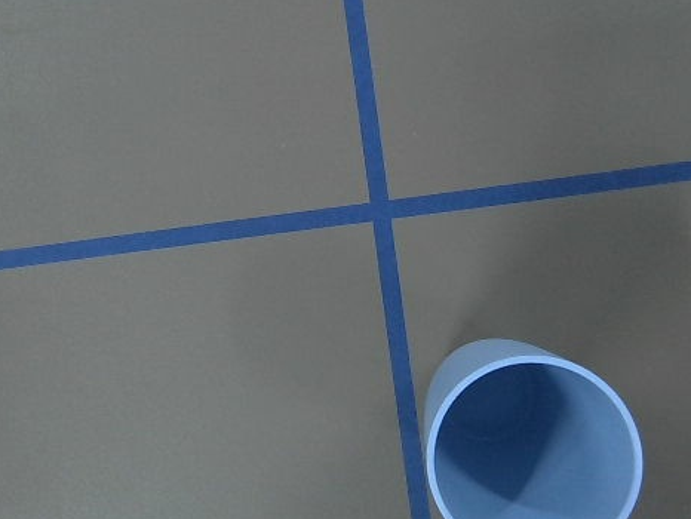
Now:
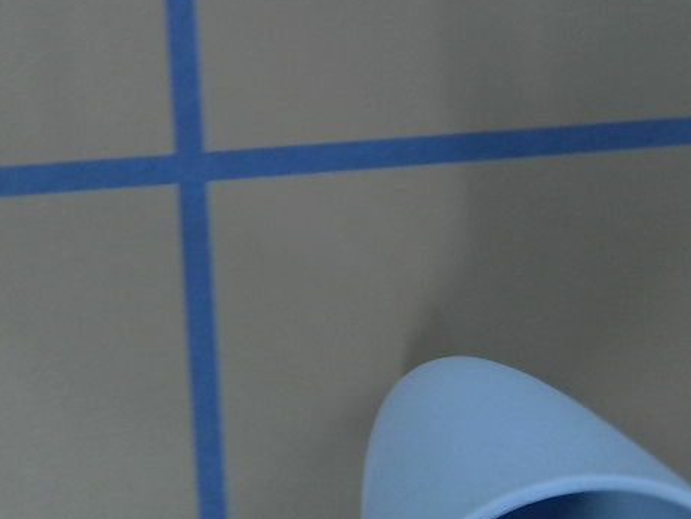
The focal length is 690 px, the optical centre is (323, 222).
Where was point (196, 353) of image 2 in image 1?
[390, 331]
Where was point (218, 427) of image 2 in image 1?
[407, 380]
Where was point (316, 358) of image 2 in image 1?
[469, 332]
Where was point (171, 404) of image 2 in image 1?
[375, 365]
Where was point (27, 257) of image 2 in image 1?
[281, 273]
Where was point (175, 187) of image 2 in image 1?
[371, 224]
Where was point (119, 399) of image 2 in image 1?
[342, 362]
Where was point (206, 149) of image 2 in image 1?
[390, 198]
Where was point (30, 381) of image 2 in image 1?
[286, 352]
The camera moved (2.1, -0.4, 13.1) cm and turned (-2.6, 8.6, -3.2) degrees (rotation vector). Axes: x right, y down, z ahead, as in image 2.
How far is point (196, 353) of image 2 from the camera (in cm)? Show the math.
Match in image 1: (390, 331)
Lens distortion: small
Without the rotation = (390, 331) rotated by (2.6, -8.6, 3.2) degrees = (281, 299)
Shift in x = 281 - 196 = 85 px
Pixels from centre = 281 - 323 = -42 px
Depth = (focal length * move right - pixels from centre * move ahead) / shift = (690 * 2.1 - (-42) * 13.1) / 85 = (1449 - (-550.2)) / 85 = 1999.2 / 85 = 23.5 cm
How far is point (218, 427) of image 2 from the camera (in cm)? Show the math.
Match in image 1: (407, 380)
Lens distortion: small
Without the rotation = (407, 380) rotated by (2.6, -8.6, 3.2) degrees = (295, 348)
Shift in y = 348 - 427 = -79 px
Pixels from centre = 348 - 222 = 126 px
Depth = (focal length * move down - pixels from centre * move ahead) / shift = (690 * (-0.4) - 126 * 13.1) / (-79) = (-276 - 1650.6) / (-79) = -1926.6 / (-79) = 24.4 cm
